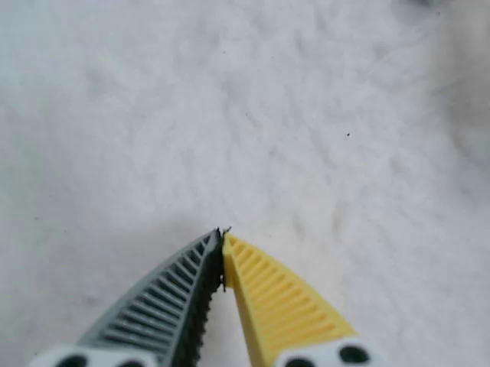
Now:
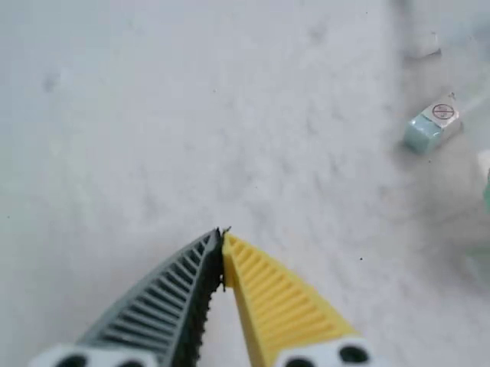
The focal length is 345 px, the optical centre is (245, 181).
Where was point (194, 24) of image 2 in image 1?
out of view
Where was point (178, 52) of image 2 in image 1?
out of view
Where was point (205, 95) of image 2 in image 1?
out of view
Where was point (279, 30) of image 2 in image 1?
out of view
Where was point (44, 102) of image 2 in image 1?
out of view
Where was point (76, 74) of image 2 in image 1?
out of view
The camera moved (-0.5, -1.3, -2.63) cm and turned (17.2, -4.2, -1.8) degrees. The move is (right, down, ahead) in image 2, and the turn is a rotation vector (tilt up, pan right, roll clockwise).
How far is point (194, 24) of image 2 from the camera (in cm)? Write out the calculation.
In image 1: out of view, so can't triangulate
Depth ~ 29.0 cm
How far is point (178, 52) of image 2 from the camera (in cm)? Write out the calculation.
In image 1: out of view, so can't triangulate
Depth ~ 27.8 cm
